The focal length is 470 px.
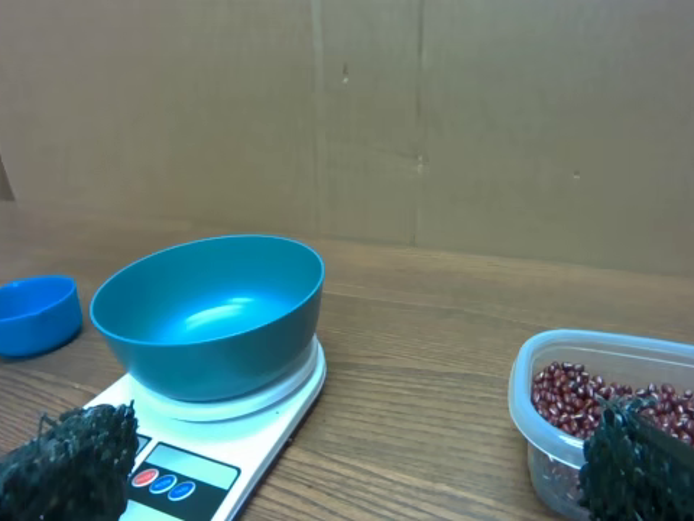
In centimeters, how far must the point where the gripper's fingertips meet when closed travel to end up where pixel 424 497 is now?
23.4

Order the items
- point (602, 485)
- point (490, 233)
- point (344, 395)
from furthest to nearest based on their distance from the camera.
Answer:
1. point (490, 233)
2. point (344, 395)
3. point (602, 485)

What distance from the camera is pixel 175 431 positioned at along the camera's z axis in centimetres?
32.7

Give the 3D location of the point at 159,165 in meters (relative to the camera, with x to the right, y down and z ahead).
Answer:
(-0.306, -0.155, 0.780)

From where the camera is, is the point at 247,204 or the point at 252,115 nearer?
the point at 252,115

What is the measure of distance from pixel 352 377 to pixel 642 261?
39.5 cm

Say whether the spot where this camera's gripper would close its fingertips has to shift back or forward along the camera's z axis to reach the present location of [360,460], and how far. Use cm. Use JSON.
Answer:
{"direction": "forward", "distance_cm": 22.8}

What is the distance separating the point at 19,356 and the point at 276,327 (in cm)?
31.3

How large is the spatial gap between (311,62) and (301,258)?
340mm

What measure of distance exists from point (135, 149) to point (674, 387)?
0.794 metres

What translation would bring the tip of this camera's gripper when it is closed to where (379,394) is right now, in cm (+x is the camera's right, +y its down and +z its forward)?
(2.3, 7.5, 28.9)

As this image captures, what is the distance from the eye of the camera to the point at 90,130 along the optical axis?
2.657 feet

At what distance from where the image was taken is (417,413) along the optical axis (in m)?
0.360

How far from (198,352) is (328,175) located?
0.426 m

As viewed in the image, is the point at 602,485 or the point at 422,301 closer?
the point at 602,485

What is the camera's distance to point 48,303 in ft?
1.650

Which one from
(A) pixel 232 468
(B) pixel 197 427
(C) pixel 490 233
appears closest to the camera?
(A) pixel 232 468

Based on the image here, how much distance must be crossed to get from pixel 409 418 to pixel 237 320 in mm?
173

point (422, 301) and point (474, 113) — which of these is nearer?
point (422, 301)

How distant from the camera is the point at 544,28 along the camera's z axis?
1.650ft

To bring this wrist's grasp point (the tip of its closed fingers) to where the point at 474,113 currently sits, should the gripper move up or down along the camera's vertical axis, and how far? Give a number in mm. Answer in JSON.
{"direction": "up", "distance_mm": 213}

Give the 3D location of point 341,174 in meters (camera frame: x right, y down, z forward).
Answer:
(-0.006, -0.121, 0.661)

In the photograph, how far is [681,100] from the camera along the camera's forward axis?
0.478 metres

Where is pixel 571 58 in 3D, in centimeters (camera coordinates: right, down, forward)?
(24.9, -22.3, 50.4)

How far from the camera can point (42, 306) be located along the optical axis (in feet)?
1.650

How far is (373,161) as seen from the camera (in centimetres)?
63.6

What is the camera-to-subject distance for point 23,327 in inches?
17.15
